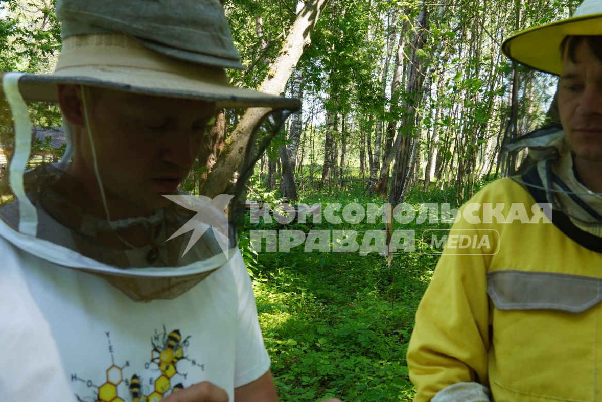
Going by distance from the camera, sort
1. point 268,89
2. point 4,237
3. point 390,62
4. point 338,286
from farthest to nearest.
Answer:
point 390,62 > point 338,286 > point 268,89 > point 4,237

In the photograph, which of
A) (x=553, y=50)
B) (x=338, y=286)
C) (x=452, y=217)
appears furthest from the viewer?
(x=452, y=217)

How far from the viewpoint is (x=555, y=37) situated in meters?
1.68

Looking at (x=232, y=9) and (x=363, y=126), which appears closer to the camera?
(x=363, y=126)

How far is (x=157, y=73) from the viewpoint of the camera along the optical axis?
3.56ft

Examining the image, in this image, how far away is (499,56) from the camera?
8.94m

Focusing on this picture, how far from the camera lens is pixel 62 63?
1.15 metres

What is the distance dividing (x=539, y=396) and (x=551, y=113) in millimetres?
954

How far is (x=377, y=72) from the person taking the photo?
2410 centimetres

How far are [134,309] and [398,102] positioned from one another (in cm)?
720

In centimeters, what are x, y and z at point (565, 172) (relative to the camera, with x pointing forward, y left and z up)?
(158, -78, 9)

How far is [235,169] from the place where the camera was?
1719 millimetres

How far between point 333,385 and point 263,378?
354cm

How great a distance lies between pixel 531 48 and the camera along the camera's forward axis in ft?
5.84

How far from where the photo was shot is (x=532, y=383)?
1.40m

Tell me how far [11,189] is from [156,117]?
29 centimetres

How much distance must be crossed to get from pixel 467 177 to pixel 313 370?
6.42 metres

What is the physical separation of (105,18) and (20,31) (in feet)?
33.9

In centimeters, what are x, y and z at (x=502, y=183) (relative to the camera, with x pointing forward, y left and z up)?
(163, -60, 5)

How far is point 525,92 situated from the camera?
203cm

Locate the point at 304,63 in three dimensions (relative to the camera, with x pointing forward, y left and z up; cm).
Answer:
(866, -8, 209)

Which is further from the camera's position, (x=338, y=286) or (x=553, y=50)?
(x=338, y=286)

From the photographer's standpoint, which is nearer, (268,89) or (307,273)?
(268,89)
